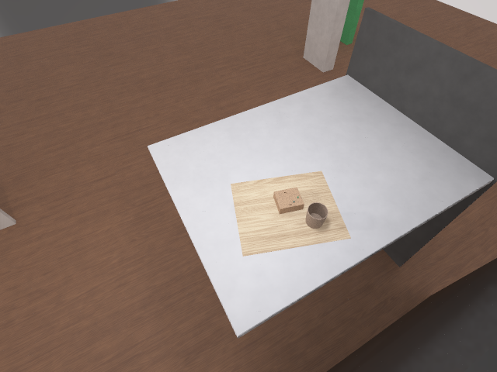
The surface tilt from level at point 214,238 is 0 deg.
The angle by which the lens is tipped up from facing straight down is 37 deg.
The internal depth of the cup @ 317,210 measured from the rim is 2.3 inches.
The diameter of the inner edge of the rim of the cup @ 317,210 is 2.4 inches.
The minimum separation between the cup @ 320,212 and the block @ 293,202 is 1.0 inches.
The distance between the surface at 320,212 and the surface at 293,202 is 3.7 inches.
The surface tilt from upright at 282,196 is 89 deg.
